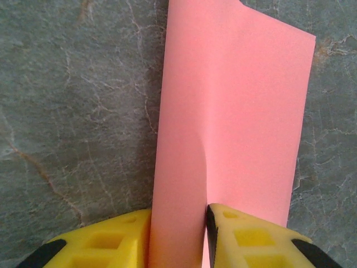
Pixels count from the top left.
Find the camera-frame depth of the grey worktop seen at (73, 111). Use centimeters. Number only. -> 7.7
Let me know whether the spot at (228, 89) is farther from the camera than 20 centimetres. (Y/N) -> N
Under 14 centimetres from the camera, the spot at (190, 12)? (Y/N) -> Y
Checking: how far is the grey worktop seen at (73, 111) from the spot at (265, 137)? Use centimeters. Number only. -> 9.0
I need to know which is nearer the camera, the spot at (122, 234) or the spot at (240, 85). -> spot at (122, 234)
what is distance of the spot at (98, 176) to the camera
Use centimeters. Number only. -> 8.3
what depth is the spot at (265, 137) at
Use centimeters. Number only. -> 11.2
